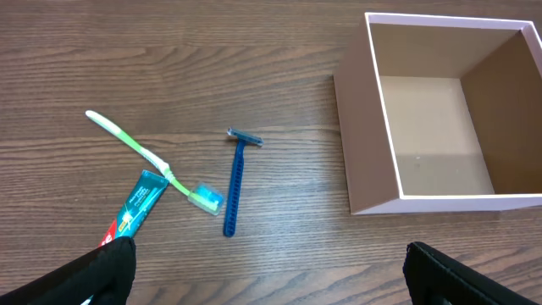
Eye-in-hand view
Determine if the toothpaste tube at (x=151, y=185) is positioned left of the end effector.
Answer:
Yes.
Range to the toothpaste tube? Reply in plain English.
Answer:
The z-distance from the camera to the toothpaste tube is 28.3 centimetres.
